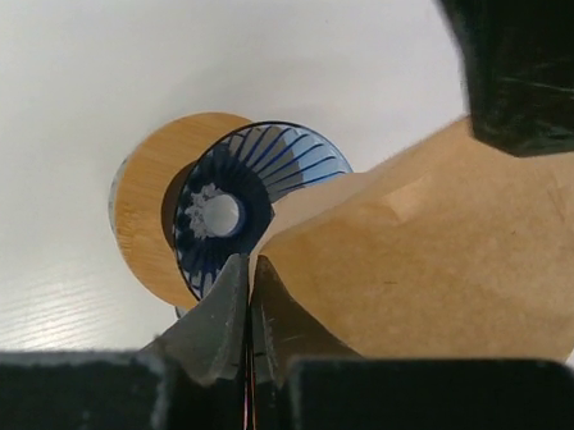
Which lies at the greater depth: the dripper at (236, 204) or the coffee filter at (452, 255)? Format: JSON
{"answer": "dripper"}
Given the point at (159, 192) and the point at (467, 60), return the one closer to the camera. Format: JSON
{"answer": "point at (467, 60)"}
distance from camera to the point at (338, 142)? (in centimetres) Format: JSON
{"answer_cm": 44.9}
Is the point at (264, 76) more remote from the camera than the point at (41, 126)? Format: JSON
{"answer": true}
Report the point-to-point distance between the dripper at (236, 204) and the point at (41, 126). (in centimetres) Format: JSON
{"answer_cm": 16.3}
